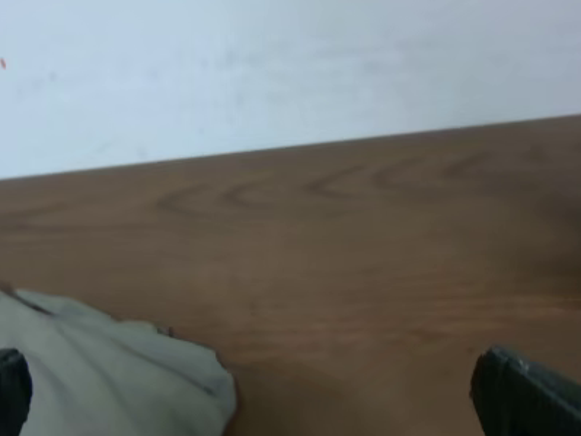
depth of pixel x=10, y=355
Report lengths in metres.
0.086
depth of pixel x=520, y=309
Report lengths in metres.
0.500
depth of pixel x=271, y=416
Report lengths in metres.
0.407
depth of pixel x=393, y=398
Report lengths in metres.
0.424
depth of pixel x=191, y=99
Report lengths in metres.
0.616
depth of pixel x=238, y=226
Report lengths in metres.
0.577
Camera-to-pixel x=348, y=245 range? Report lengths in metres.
0.560
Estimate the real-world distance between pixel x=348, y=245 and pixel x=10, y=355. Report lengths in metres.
0.489
